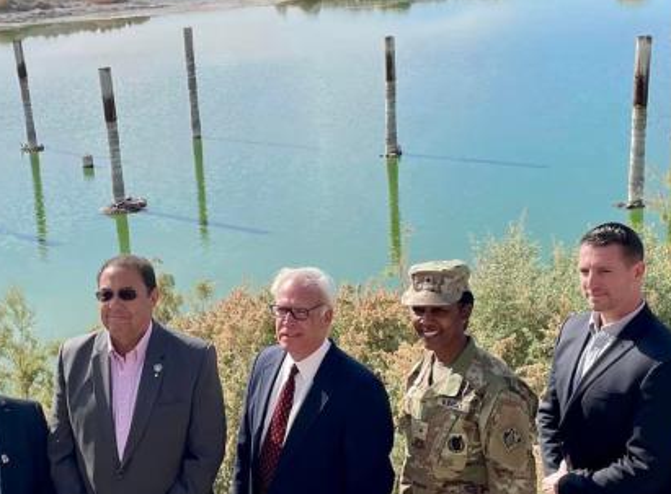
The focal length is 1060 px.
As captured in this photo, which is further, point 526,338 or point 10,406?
point 526,338

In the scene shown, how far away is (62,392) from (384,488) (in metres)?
1.22

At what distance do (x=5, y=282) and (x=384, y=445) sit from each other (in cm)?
1643

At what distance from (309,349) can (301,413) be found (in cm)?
22

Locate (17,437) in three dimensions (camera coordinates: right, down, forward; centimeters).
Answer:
(-113, 68, 364)

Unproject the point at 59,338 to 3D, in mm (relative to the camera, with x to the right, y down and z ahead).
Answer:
(-3738, 1237, 13955)

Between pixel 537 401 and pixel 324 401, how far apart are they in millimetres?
784

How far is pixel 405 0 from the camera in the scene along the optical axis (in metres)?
55.2

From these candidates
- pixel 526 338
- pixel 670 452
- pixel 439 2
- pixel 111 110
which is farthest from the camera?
pixel 439 2

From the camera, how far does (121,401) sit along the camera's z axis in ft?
12.1

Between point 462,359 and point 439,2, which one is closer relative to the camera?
point 462,359

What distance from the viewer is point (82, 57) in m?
43.7

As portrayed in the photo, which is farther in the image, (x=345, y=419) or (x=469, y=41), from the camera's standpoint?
(x=469, y=41)

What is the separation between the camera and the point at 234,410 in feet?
26.6

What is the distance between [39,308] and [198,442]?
1403 centimetres

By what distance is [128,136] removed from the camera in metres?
30.0

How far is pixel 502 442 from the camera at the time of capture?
3.28 m

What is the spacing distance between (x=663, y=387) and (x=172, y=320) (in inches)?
323

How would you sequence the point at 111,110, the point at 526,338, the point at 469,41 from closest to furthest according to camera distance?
the point at 526,338 < the point at 111,110 < the point at 469,41

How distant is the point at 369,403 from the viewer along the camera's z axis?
3.52m

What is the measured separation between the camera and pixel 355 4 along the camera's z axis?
5527 cm

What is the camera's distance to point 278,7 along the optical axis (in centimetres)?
5677

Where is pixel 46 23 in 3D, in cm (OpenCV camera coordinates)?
(-1606, -1243, 5772)
